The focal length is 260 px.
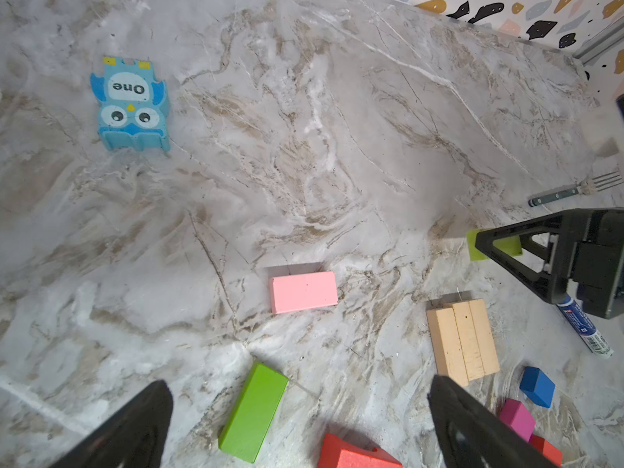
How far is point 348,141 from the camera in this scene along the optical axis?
0.312 metres

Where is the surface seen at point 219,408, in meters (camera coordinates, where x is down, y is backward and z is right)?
(0.129, -0.201, -0.073)

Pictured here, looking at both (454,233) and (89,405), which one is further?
(454,233)

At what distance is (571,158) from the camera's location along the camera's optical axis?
1.586 ft

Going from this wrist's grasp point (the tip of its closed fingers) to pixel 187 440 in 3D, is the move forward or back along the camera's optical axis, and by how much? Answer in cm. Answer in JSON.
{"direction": "forward", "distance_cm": 9.7}

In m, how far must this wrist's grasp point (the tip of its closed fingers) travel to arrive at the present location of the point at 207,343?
0.146

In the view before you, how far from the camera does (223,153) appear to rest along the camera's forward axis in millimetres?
253

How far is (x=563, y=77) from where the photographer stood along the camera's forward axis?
1.786ft

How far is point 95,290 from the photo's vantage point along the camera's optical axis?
0.625ft

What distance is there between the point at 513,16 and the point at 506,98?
179 mm

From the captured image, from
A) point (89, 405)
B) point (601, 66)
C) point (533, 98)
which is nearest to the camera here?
point (89, 405)

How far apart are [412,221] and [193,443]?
293 mm

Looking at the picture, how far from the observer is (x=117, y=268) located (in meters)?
0.199

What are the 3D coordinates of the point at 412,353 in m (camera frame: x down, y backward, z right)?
(0.118, -0.276, 0.105)

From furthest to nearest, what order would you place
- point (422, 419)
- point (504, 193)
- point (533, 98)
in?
point (533, 98), point (504, 193), point (422, 419)

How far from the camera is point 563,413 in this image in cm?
33.6

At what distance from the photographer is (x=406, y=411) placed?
258 mm

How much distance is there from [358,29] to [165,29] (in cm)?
23.8

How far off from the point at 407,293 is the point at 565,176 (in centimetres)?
39.4

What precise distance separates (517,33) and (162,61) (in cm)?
64.9

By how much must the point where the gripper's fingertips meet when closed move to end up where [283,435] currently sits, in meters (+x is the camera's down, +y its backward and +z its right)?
(0.102, -0.122, -0.020)

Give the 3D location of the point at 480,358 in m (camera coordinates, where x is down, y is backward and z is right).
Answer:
(0.127, -0.289, 0.183)

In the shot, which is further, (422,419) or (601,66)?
(601,66)

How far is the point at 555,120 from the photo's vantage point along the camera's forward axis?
1.623ft

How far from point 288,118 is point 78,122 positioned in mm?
185

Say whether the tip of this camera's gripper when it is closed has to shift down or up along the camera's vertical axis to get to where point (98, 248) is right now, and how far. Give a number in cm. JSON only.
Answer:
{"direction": "up", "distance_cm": 4.4}

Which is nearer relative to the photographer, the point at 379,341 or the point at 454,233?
the point at 379,341
